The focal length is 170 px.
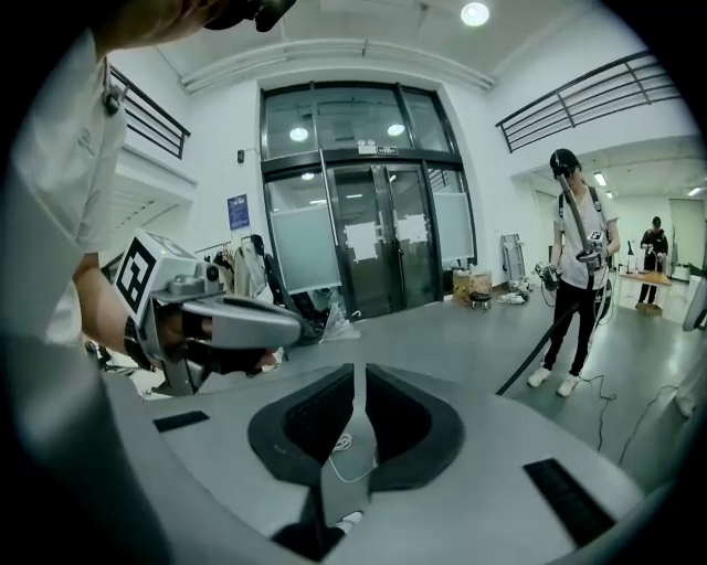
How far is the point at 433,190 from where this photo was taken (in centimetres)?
266.9

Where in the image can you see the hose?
(539, 345)

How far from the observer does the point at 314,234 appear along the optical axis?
243.0 cm

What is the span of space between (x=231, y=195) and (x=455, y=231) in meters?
3.713

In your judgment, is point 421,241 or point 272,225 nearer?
point 272,225

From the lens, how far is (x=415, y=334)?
1.977 metres

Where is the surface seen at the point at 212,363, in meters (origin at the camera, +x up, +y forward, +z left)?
(-0.101, 0.155, 0.175)

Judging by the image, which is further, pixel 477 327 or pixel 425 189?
pixel 425 189

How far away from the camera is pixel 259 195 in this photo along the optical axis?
6.382ft

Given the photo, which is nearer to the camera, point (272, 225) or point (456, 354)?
point (456, 354)

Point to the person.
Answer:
(576, 289)

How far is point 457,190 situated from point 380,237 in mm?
2040

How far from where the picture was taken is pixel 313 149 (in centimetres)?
222.8

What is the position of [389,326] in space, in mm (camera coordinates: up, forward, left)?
(-646, 2348, -491)

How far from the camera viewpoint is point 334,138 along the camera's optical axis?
225.6 centimetres

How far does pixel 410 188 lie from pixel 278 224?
2210 mm

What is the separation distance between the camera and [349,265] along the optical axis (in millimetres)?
2563

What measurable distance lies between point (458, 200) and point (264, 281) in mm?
3573

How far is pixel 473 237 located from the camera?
285.9 cm
